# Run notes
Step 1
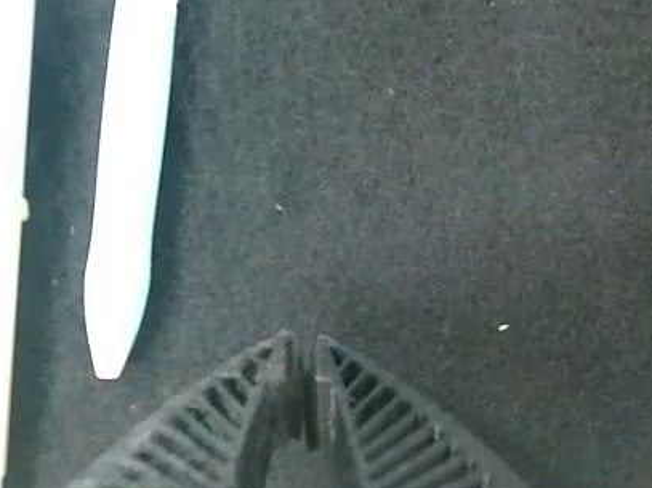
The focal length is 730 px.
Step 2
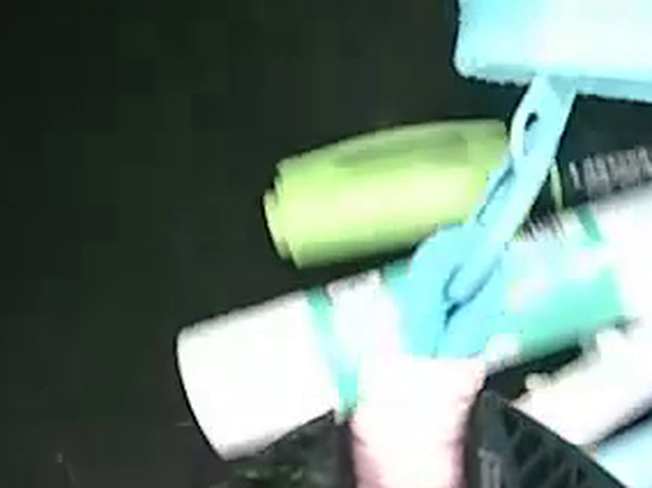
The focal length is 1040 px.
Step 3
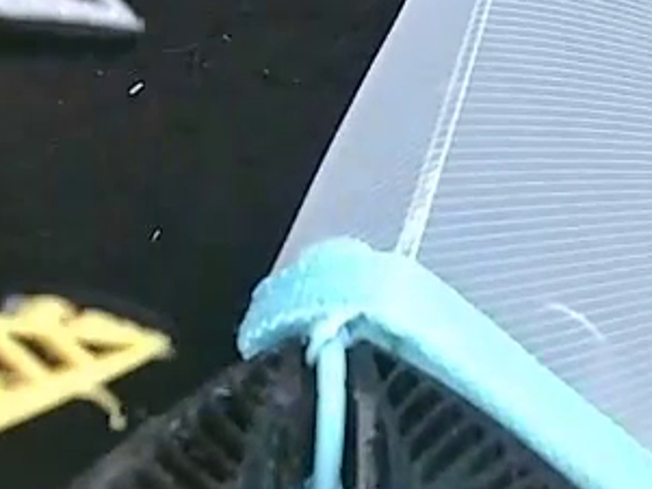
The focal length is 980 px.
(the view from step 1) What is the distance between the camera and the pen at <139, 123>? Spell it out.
one hundred thirty-four millimetres
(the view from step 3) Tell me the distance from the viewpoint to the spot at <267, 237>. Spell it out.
two hundred eighty millimetres
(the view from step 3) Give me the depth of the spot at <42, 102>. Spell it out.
two hundred sixty-nine millimetres
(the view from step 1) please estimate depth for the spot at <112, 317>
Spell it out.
one hundred thirty-two millimetres
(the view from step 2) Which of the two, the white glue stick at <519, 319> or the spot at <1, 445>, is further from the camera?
the spot at <1, 445>
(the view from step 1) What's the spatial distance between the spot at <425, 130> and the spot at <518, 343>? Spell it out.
forty-four millimetres
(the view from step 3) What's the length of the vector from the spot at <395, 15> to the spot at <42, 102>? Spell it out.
one hundred one millimetres
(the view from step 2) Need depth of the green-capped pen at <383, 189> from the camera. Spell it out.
one hundred seventy millimetres
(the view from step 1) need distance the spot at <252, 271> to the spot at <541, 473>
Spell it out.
sixty-six millimetres
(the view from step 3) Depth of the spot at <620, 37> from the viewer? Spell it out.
two hundred sixty-six millimetres
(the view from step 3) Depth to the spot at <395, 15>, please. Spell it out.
two hundred eighty-two millimetres
